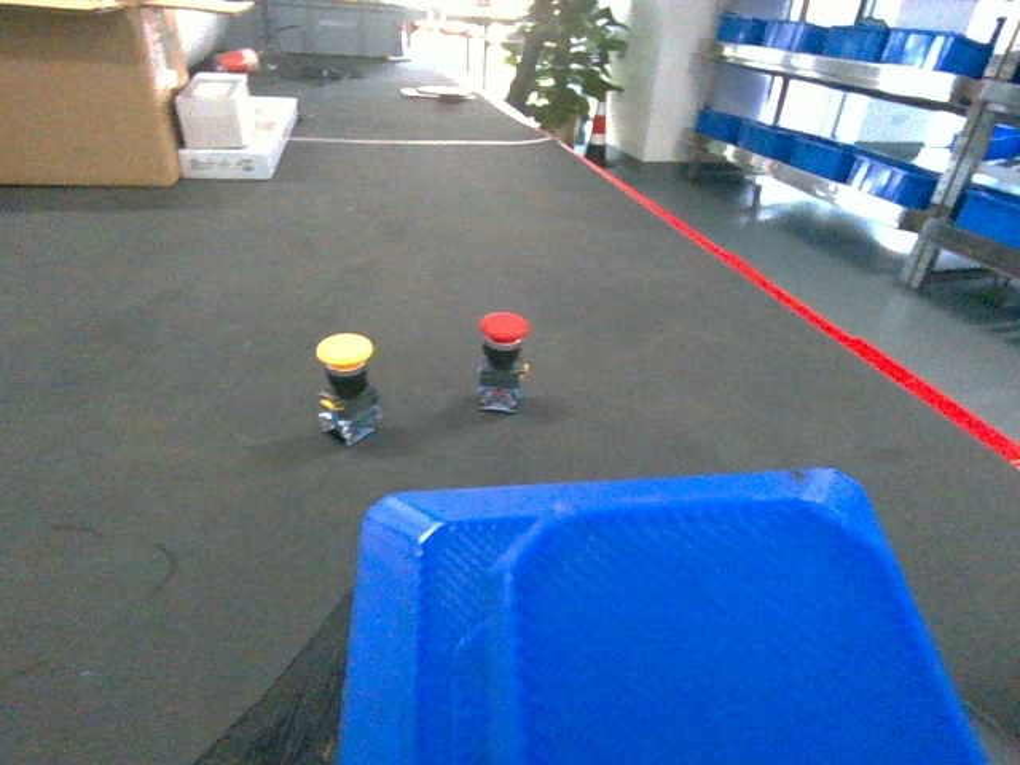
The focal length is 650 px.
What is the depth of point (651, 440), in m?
0.537
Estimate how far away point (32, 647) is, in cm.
34.1
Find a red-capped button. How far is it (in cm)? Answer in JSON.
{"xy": [506, 359], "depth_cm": 52.6}
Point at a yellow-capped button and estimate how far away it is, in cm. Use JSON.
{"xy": [346, 384], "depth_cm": 47.5}
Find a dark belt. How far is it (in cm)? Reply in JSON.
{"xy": [193, 480], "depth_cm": 45.8}
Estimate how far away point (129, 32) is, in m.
0.899
